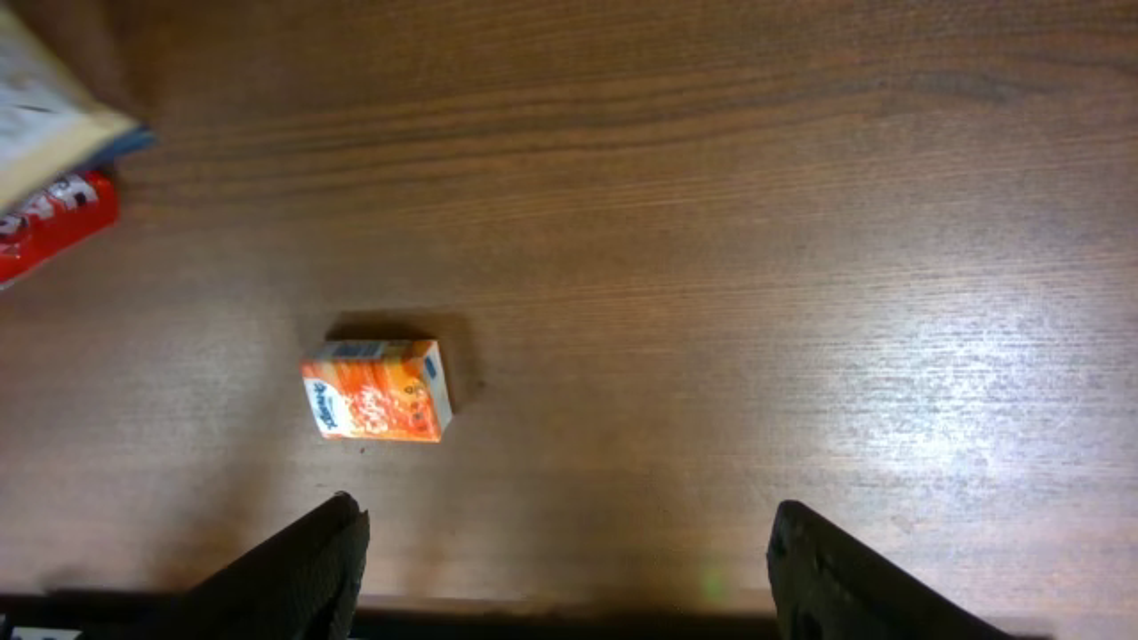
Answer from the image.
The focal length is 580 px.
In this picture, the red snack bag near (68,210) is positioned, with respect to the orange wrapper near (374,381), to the left.
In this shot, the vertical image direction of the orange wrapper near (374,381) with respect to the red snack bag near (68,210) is down.
